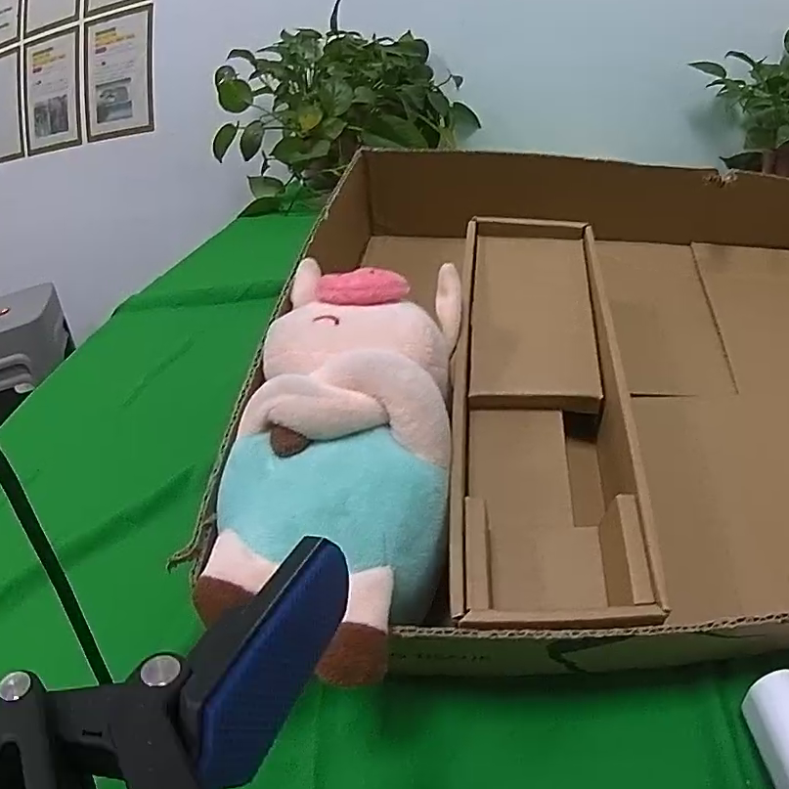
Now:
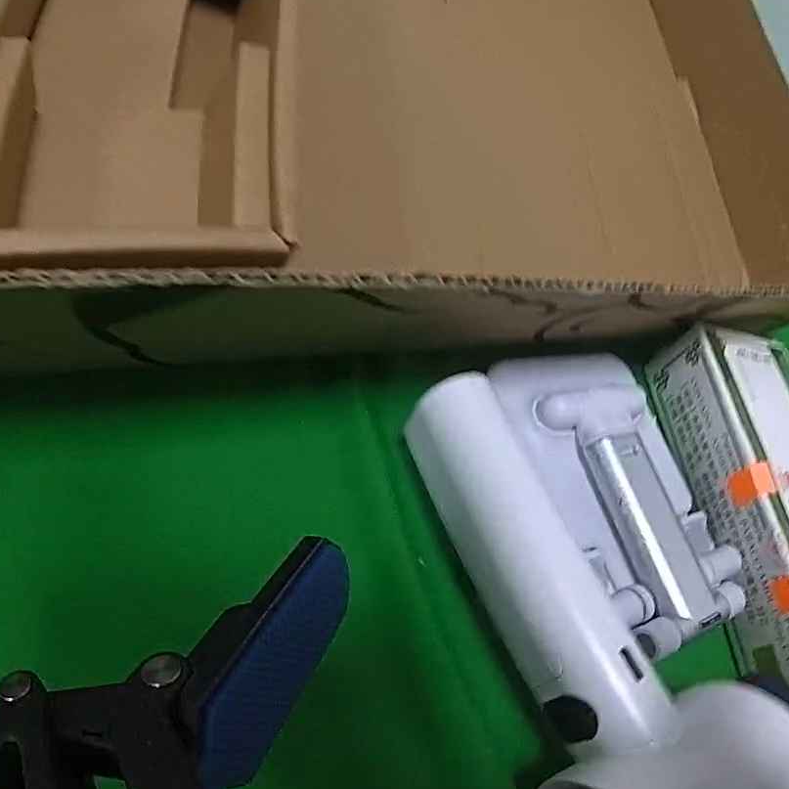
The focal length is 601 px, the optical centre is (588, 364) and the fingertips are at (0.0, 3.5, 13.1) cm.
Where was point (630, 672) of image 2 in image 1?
out of view
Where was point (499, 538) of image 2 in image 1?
out of view
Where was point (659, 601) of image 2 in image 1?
out of view
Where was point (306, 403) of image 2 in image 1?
[678, 693]
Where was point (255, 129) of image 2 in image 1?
[636, 548]
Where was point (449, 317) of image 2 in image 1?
[765, 636]
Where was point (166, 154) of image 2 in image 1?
[578, 555]
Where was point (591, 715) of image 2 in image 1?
out of view
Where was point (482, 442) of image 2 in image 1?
[788, 709]
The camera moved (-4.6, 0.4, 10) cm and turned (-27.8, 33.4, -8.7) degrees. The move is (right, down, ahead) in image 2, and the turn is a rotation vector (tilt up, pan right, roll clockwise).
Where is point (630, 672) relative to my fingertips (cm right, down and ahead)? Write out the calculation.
Match in image 1: out of view, so can't triangulate
Estimated depth: about 13.8 cm
Right of the camera: about 1.1 cm
Down from the camera: about 7.8 cm
Offset = (right, down, depth) - fingertips = (1.1, 7.8, 13.8) - (0.0, 3.5, 13.1) = (1.1, 4.3, 0.7) cm
Would closing now pinch that exact spot? no
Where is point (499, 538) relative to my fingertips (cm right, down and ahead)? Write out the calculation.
Match in image 1: out of view, so can't triangulate
Estimated depth: about 15.2 cm
Right of the camera: about -2.4 cm
Down from the camera: about 4.6 cm
Offset = (right, down, depth) - fingertips = (-2.4, 4.6, 15.2) - (0.0, 3.5, 13.1) = (-2.4, 1.1, 2.1) cm
Would closing now pinch that exact spot? no
